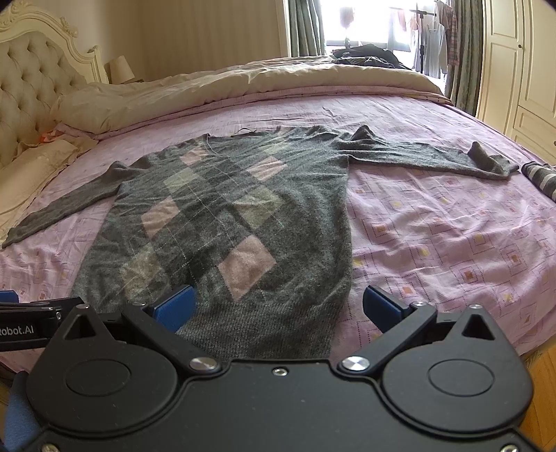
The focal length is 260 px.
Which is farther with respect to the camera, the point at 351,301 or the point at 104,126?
the point at 104,126

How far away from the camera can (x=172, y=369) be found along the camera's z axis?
0.051m

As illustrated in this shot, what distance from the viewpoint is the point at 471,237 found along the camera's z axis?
9.51 inches

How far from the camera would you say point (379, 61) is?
934mm

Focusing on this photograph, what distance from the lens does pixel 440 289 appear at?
0.213m

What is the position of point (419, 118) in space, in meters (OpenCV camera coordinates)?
(0.378, -0.298, 0.589)

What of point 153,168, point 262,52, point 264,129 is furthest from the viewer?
point 262,52

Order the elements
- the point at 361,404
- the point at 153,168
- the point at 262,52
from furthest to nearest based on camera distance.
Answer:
the point at 262,52 → the point at 153,168 → the point at 361,404

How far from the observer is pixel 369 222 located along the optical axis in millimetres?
288

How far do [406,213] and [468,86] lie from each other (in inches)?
109.99

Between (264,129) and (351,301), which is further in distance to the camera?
(264,129)

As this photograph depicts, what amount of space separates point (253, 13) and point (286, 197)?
7.245ft

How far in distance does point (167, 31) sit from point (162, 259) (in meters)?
2.617

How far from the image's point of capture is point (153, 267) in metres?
0.270

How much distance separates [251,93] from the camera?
2.714 ft

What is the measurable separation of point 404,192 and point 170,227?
0.318m

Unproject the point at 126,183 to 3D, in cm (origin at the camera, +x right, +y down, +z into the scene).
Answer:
(-28.6, -8.0, 41.5)

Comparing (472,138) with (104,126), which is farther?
(104,126)

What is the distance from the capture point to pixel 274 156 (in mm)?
436

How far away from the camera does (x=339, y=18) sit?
5.533ft

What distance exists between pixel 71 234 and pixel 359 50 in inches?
55.60

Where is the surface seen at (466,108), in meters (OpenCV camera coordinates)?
(1.965, -1.253, 2.001)

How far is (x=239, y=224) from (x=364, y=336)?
7.53 inches
